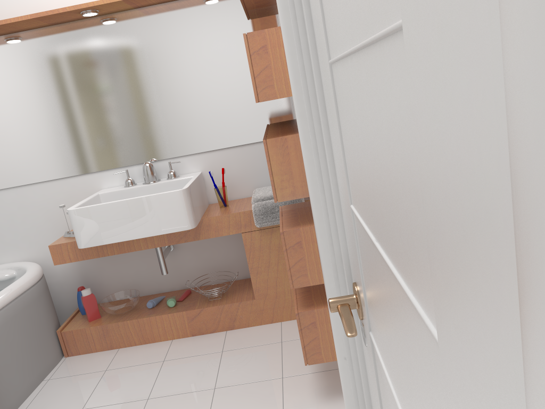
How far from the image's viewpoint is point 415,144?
302mm

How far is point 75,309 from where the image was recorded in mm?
3195

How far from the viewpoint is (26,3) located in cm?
262

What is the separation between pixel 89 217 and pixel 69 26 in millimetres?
1169

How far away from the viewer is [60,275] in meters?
3.14

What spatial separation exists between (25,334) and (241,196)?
1.44 meters

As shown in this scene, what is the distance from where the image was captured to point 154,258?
3107mm

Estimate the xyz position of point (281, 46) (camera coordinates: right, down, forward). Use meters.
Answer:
(0.03, -0.56, 1.68)

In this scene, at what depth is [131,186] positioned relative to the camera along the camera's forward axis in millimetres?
2885

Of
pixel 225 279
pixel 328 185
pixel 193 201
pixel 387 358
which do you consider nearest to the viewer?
pixel 387 358

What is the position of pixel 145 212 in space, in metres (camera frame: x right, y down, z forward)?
(-0.67, 0.04, 2.47)

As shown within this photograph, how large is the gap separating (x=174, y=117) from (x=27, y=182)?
1030 mm

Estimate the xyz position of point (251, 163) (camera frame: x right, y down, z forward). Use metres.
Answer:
(-0.13, -0.25, 2.96)

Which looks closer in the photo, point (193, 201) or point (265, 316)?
point (193, 201)

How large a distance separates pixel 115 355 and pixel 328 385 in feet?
4.43

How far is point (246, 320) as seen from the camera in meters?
2.81

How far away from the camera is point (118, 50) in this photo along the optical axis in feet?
9.17

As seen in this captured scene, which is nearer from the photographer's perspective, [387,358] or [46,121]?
[387,358]

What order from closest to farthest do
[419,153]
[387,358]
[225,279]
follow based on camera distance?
[419,153] < [387,358] < [225,279]

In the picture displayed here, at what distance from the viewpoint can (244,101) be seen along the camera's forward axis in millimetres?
2859

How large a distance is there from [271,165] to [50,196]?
188 centimetres

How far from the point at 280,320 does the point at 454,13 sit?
273 centimetres

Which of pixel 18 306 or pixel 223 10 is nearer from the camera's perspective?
pixel 18 306
